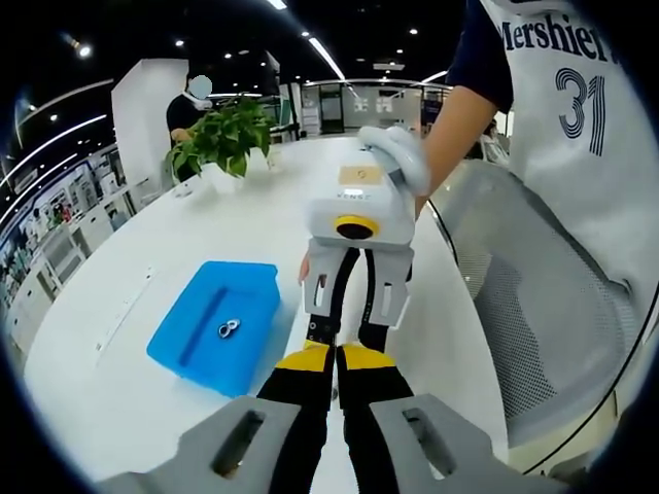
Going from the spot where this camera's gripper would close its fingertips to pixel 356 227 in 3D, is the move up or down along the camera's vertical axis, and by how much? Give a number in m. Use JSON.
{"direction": "up", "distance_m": 0.070}

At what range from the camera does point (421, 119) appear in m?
4.947

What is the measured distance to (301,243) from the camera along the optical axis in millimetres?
397

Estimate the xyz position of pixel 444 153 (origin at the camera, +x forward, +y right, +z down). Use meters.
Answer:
(0.208, 0.127, -0.107)

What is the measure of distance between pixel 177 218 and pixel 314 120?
19.898 ft

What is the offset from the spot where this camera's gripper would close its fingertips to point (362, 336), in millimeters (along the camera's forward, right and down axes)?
(40, 19, 9)

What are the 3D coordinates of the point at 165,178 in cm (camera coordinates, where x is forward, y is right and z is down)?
(181.2, -188.6, -78.3)

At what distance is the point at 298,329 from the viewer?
24.5 cm

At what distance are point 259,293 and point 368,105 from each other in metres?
6.340

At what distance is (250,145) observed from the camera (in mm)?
611

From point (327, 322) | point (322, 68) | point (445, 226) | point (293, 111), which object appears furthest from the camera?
point (322, 68)

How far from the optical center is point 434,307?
253mm

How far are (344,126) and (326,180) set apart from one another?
6400mm

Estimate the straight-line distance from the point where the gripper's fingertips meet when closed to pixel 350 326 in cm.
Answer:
13.4

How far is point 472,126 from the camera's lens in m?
0.194

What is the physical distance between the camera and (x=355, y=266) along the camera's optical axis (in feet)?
1.098

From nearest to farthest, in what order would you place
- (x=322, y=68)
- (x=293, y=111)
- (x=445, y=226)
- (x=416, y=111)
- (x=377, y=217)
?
1. (x=377, y=217)
2. (x=445, y=226)
3. (x=293, y=111)
4. (x=322, y=68)
5. (x=416, y=111)

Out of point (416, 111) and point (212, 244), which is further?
point (416, 111)

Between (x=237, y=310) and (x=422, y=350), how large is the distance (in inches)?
9.46

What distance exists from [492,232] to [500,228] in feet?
0.060

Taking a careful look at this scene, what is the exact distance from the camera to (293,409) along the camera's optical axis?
52 mm

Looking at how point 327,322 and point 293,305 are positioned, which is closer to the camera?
point 327,322

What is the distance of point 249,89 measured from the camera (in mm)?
3937

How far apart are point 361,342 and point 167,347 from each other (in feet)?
0.742

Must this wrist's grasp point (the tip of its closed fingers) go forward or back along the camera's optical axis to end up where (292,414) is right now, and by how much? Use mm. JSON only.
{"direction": "back", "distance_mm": 66}

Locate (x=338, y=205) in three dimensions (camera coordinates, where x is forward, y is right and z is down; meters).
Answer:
(0.121, 0.003, -0.024)

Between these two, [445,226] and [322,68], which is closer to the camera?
[445,226]
